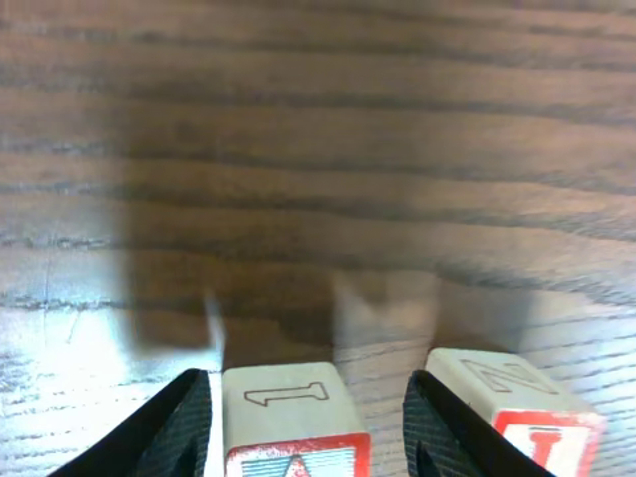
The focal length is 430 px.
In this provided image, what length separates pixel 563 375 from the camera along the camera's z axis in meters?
0.135

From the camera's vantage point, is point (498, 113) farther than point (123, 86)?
Yes

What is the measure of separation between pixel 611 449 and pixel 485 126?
0.393 feet

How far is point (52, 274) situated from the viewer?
0.095 m

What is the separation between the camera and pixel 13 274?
0.093 meters

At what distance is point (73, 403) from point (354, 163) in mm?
90

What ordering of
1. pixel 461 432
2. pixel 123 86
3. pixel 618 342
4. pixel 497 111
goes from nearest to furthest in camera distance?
pixel 461 432, pixel 123 86, pixel 497 111, pixel 618 342

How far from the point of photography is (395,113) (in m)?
0.105

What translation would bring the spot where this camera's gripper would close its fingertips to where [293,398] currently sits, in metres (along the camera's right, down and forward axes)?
(-0.002, 0.002, 0.001)

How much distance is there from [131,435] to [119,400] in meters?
0.048

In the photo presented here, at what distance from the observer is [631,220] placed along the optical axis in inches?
5.05

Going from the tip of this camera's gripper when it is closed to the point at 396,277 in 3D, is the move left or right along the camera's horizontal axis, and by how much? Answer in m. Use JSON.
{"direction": "right", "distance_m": 0.025}

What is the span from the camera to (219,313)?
10.5 centimetres

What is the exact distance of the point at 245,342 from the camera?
0.109m

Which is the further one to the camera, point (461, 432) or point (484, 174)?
point (484, 174)

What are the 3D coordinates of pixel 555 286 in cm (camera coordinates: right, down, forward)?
(6.9, 1.4, 12.7)

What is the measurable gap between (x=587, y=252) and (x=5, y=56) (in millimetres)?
153

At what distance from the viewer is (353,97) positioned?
0.334 ft

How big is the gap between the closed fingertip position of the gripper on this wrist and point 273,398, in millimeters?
6

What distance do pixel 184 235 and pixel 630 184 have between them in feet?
0.408

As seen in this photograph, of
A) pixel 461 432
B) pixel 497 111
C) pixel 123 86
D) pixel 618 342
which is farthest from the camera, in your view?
pixel 618 342

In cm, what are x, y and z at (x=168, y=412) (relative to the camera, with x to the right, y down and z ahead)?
(-2.5, 2.9, 7.1)

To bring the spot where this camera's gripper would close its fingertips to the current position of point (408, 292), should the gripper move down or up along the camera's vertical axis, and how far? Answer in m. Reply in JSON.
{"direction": "up", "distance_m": 0.019}

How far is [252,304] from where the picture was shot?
0.107 meters

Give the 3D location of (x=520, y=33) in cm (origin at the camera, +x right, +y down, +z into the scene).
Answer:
(5.0, -5.1, 10.8)

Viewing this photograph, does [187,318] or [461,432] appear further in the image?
[187,318]
